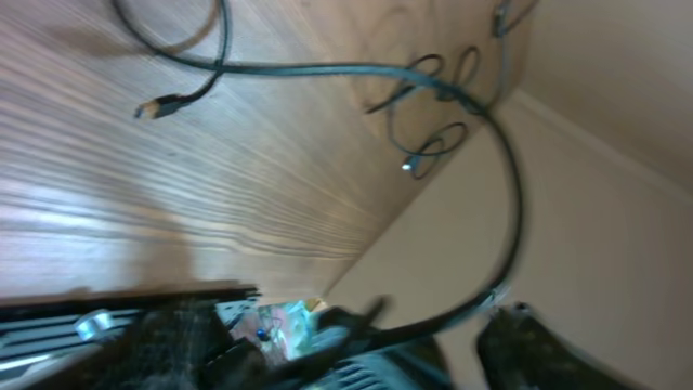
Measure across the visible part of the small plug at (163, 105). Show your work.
Actual size ≈ 3.8 cm
Opposite edges: (134, 115), (182, 99)
Size in pixels = √((182 - 134)² + (115 - 99)²) = 51 px
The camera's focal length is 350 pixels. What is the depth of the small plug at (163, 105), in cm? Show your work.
Distance from the camera = focal length · actual size / size in pixels = 350 · 3.8 / 51 = 26.1 cm
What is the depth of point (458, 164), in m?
0.943
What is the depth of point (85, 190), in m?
0.284
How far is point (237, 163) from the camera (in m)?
0.388
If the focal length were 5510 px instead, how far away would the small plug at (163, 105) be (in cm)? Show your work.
Distance from the camera = focal length · actual size / size in pixels = 5510 · 3.8 / 51 = 410.5 cm
